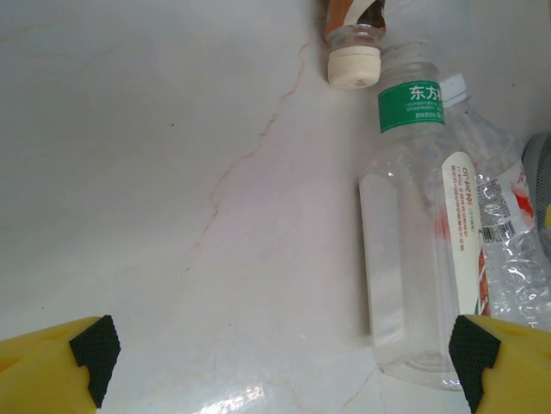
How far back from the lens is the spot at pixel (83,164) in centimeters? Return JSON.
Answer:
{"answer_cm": 13.8}
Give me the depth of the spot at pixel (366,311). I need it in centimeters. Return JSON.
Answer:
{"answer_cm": 22.8}
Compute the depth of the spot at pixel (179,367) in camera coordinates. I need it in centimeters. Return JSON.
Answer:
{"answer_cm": 15.5}
